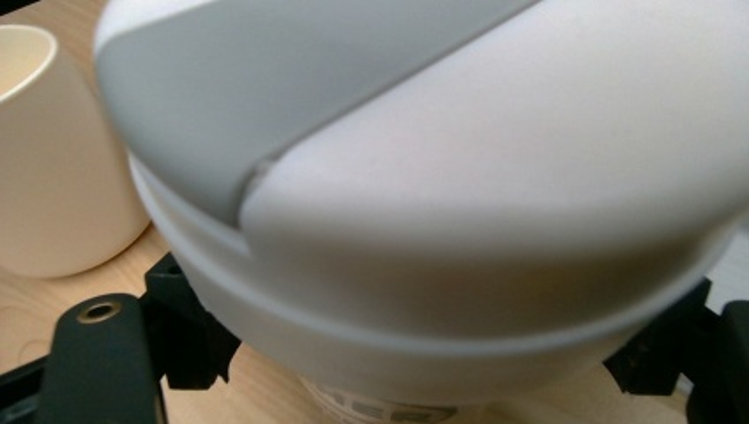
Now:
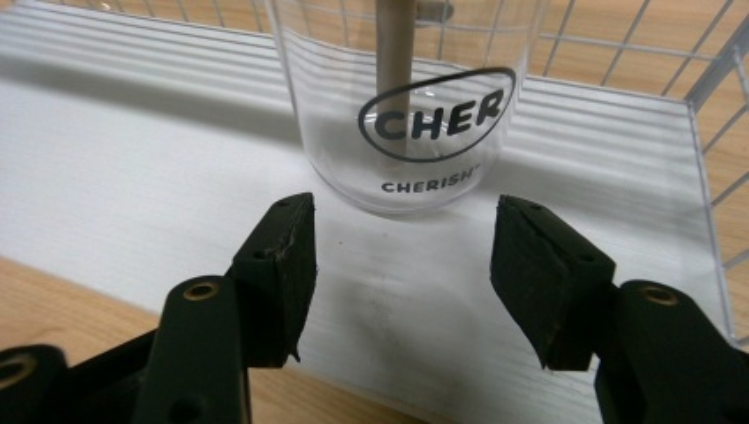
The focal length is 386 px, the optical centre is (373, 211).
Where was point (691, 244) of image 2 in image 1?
out of view
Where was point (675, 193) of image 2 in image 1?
out of view
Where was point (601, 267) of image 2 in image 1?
on the gripper
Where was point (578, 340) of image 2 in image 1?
on the gripper
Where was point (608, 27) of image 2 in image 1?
out of view
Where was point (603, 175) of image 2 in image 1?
out of view
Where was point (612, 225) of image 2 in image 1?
out of view
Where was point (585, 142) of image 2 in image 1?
out of view
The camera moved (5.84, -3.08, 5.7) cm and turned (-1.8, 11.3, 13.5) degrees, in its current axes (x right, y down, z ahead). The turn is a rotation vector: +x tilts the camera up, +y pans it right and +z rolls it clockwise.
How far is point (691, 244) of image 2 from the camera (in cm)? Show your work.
In image 1: out of view, so can't triangulate
Depth by eye: about 12.6 cm
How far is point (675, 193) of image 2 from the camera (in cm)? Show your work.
In image 1: out of view, so can't triangulate
Depth by eye: about 13.9 cm
